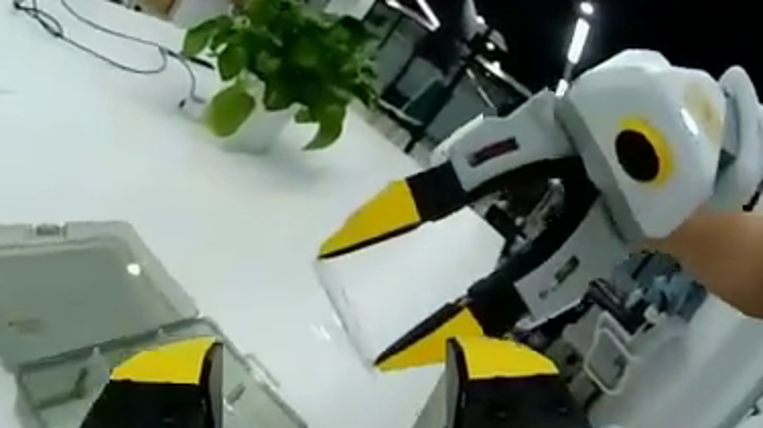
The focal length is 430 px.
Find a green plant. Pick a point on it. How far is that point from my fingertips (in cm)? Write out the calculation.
Where the fingertips would meet: at (342, 355), depth ≈ 11.6 cm
Green plant: at (305, 55), depth ≈ 66.4 cm
Forward = object depth - fingertip depth = 66.4 - 11.6 = 54.8 cm
Right of the fingertips ≈ -4.2 cm
Down from the fingertips ≈ -21.5 cm
Distance = √(forward² + right² + down²) = √(54.8² + (-4.2)² + (-21.5)²) = 59.0 cm
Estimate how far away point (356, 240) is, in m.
0.177
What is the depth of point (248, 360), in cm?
28.3
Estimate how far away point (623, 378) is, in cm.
178.5
